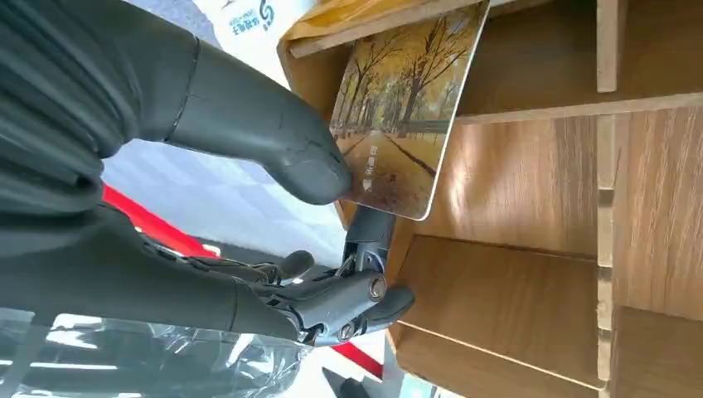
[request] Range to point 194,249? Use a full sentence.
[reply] The depth of point 194,249 is 0.800 m.
